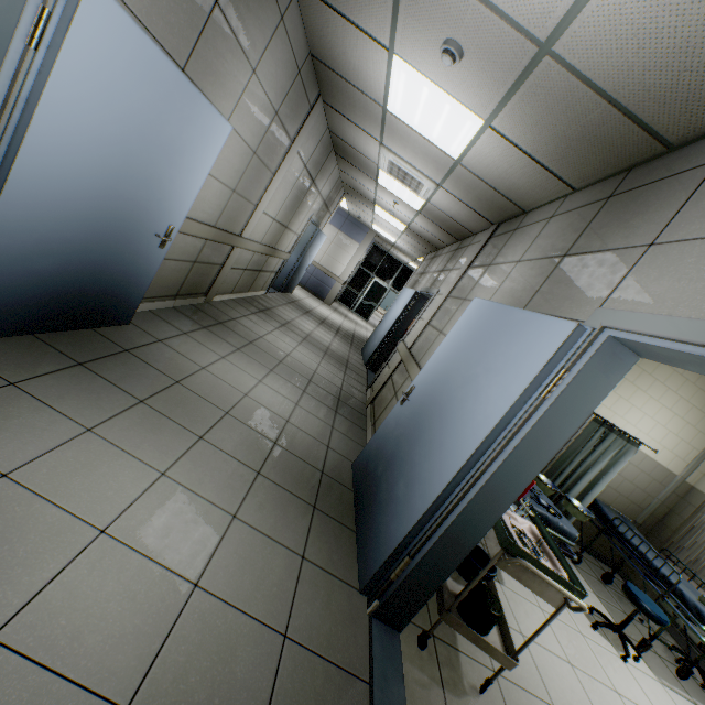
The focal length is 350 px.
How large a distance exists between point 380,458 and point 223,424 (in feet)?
4.45

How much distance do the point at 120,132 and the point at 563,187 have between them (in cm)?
347

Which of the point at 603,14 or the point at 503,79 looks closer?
the point at 603,14

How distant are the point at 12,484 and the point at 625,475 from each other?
7.28 m

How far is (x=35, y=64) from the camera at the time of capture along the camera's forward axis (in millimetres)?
1643

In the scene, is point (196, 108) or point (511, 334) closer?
point (511, 334)

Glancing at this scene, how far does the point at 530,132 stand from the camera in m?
2.78

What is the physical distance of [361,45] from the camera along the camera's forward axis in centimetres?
312

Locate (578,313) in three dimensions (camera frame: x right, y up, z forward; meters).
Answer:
(1.31, 0.23, 2.04)

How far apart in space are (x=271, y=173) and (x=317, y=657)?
5076 millimetres

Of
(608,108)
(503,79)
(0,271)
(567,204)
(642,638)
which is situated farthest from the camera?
(642,638)

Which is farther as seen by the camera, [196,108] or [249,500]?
[196,108]

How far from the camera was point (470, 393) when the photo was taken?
7.67 ft

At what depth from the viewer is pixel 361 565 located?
7.66 ft

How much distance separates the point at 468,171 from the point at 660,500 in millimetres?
5951

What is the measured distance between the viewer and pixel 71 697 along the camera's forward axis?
114 cm

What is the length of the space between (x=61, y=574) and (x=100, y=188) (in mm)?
2149

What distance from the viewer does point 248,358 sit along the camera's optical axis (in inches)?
176

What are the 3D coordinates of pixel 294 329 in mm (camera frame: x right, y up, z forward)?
(-1181, 461, 7199)

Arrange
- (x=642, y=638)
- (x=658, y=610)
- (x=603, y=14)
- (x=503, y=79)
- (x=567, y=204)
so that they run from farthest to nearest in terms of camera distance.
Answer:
(x=642, y=638) → (x=658, y=610) → (x=567, y=204) → (x=503, y=79) → (x=603, y=14)

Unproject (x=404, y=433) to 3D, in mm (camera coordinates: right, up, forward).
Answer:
(428, -663, 2887)

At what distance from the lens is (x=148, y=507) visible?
188cm

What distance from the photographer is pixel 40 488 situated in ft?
5.38
